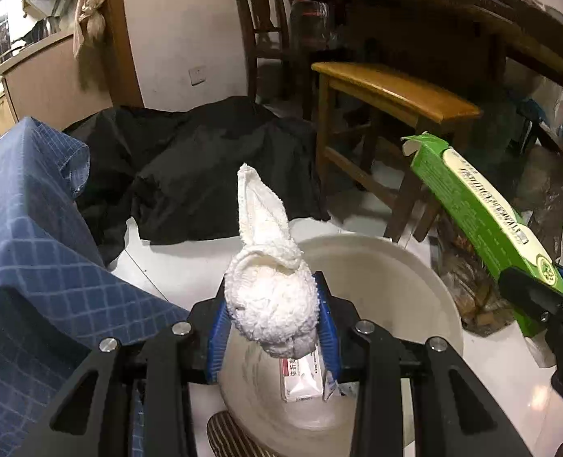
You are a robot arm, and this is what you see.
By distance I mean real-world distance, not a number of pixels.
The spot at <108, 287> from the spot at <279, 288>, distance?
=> 9.7 centimetres
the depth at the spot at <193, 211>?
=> 63.4 centimetres
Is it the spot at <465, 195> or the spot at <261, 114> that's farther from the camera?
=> The spot at <261, 114>
